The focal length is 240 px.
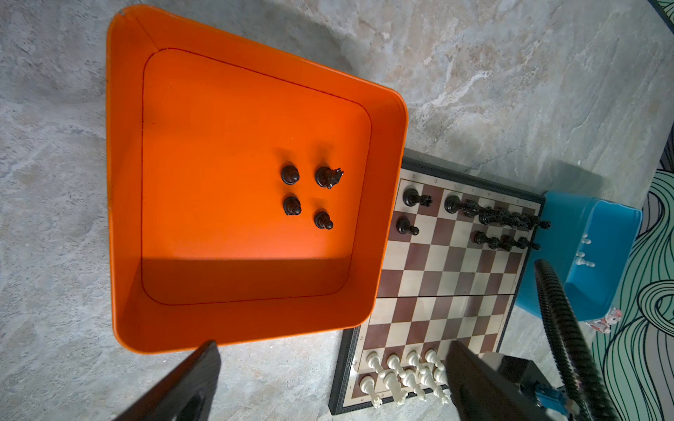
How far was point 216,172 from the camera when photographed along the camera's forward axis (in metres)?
0.190

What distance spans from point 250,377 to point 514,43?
465mm

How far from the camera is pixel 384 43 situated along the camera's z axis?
8.84 inches

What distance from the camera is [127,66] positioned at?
133mm

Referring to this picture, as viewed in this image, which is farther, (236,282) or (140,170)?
(236,282)

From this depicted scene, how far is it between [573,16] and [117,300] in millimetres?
563

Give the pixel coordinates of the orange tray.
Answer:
[255, 328]

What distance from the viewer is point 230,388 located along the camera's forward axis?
0.776ft

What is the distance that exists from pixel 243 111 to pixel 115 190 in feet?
0.331

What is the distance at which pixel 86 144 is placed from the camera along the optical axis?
0.523 feet

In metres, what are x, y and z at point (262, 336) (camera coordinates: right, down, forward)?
(-0.051, 0.082, 0.173)

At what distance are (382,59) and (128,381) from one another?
0.349 metres

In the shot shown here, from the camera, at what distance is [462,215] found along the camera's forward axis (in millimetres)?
289

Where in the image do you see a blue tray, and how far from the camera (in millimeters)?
(597, 233), 437 millimeters

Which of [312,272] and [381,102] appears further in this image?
[312,272]

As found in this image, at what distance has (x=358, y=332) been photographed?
266 millimetres

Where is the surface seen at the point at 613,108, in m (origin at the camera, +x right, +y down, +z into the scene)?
(0.473, -0.170, 0.399)

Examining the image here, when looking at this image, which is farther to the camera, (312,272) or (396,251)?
(396,251)

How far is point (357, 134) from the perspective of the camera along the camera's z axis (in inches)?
9.04
